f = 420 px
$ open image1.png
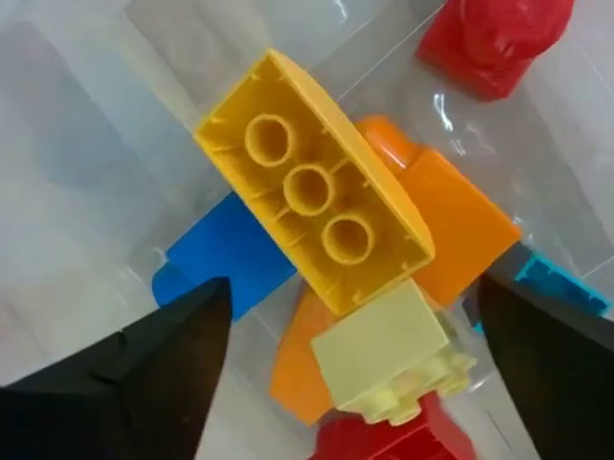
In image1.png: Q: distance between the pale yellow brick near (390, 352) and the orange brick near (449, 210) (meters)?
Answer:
About 0.045 metres.
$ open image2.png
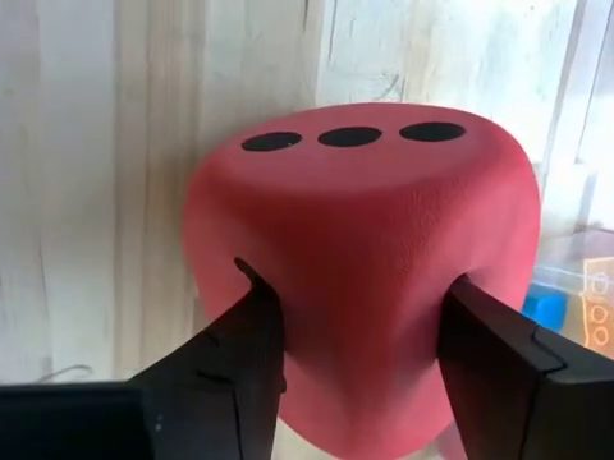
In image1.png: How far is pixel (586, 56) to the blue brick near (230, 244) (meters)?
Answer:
About 0.134 metres.
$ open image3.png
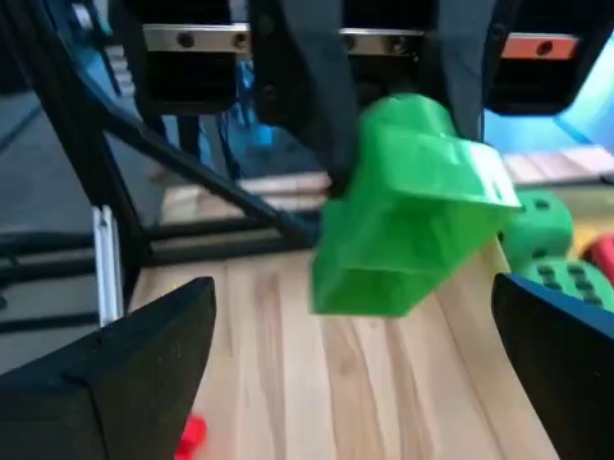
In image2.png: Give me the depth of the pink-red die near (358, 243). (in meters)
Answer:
About 0.077 metres.
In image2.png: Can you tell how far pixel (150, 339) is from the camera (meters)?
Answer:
About 0.144 metres.
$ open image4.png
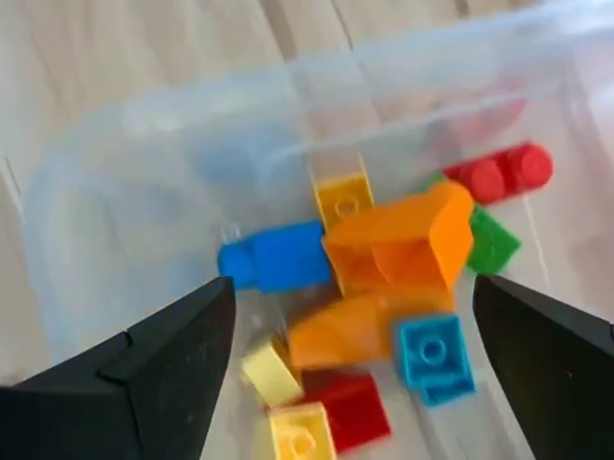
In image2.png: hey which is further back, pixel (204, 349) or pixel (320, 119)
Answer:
Pixel (320, 119).
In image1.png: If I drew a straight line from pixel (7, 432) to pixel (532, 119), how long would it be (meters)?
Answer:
About 0.159 metres.
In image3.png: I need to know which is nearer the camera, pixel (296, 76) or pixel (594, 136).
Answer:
Pixel (296, 76).
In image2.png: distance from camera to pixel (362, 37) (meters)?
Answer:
About 0.153 metres.
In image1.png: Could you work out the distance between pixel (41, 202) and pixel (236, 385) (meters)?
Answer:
About 0.111 metres.
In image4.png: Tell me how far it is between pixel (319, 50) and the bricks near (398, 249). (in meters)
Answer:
About 0.145 metres.
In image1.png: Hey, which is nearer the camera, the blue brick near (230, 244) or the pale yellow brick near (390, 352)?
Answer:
The pale yellow brick.
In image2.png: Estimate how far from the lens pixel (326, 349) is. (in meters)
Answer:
About 0.084 metres.
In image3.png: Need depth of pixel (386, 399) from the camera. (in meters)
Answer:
About 0.400 metres.
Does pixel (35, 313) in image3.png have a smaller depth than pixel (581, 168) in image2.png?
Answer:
Nope.
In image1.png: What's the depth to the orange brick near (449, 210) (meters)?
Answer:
About 0.120 metres.
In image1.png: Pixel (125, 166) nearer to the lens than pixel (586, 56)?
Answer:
Nope.
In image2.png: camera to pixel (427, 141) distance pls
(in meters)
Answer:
About 0.100 metres.
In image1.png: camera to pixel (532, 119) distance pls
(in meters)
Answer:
About 0.142 metres.
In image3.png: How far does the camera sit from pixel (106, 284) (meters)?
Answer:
About 0.503 metres.
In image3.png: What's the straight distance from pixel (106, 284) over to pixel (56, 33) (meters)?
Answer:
About 0.271 metres.
